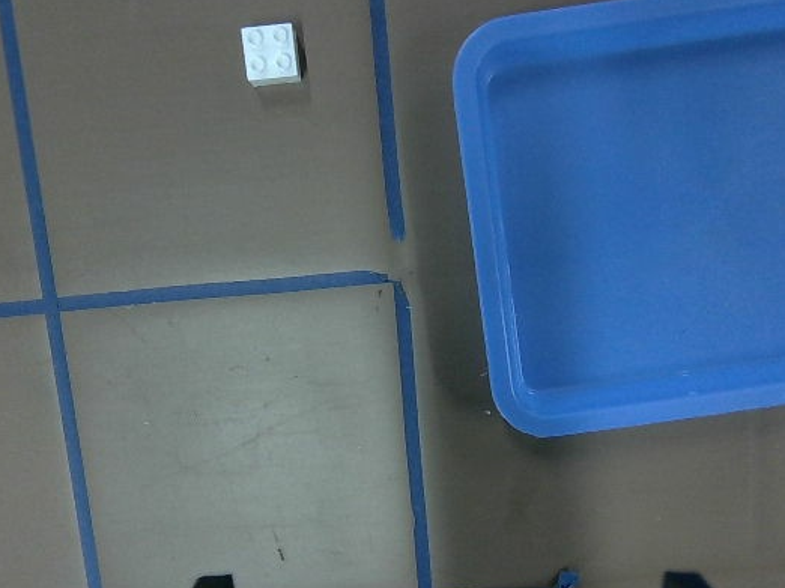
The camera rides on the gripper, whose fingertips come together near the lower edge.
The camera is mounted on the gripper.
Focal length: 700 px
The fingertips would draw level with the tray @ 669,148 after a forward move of 12.6 inches.
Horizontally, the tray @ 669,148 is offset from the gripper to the right.
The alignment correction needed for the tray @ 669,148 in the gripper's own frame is 6.5 inches to the right and 5.6 inches up.
